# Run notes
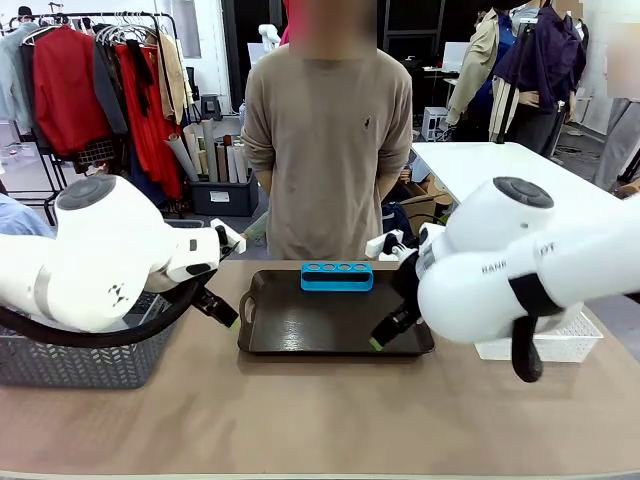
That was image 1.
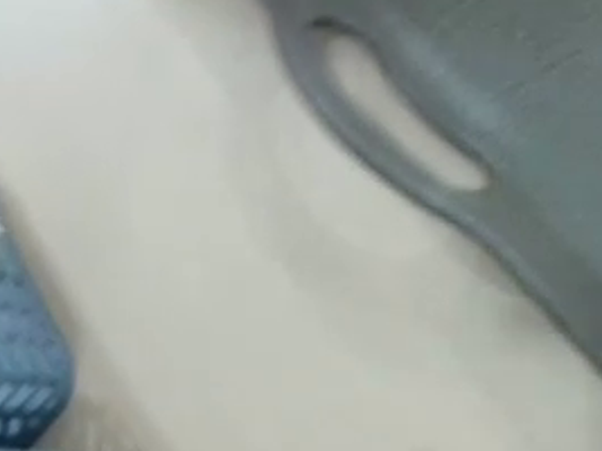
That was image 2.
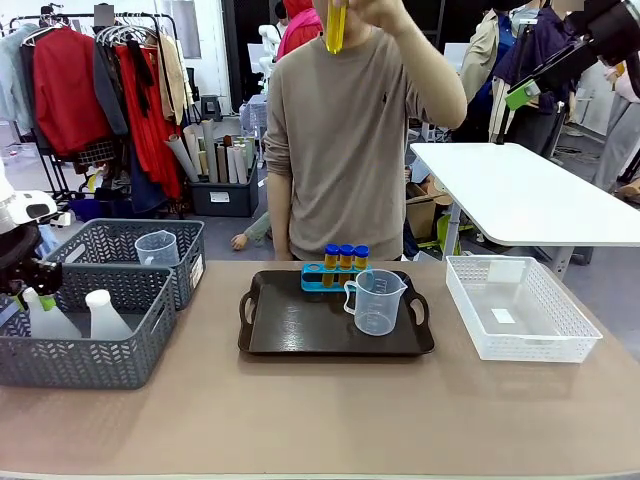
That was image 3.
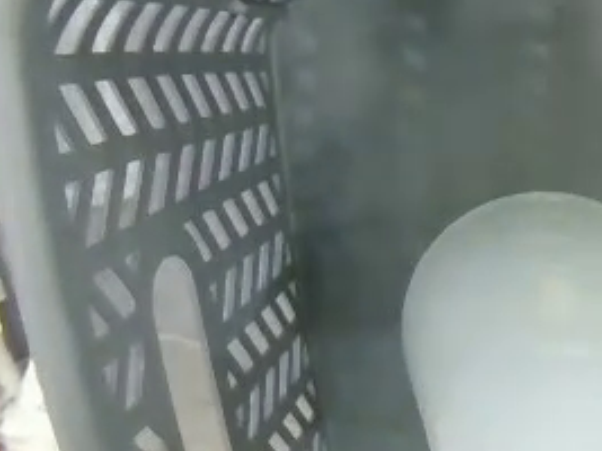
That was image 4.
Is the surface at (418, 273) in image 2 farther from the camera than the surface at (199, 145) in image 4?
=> Yes
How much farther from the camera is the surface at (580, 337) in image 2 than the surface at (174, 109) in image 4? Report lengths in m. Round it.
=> 0.03
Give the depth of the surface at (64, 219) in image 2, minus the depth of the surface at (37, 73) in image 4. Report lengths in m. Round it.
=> 0.20
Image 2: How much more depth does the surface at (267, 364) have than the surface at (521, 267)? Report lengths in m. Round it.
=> 0.06
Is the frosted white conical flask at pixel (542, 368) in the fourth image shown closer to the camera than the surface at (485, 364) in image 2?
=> Yes
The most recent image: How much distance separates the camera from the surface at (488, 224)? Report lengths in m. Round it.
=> 0.22
